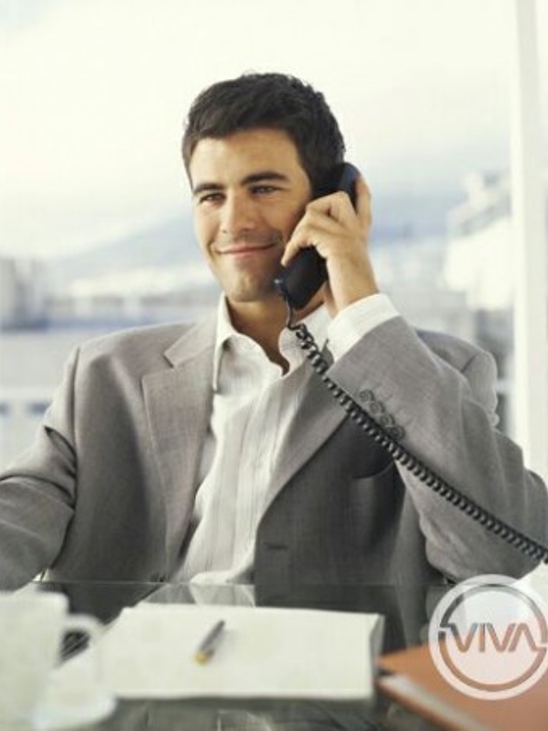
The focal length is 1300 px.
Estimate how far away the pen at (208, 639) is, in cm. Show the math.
Edges: (221, 619), (200, 664)
Real span parallel to the image plane ≈ 4.1 cm
Span in the image = √((221 − 200)² + (664 − 619)²) = 50 px
Distance = focal length × real span ÷ span in the image = 1300 × 4.1 ÷ 50 = 106.6 cm
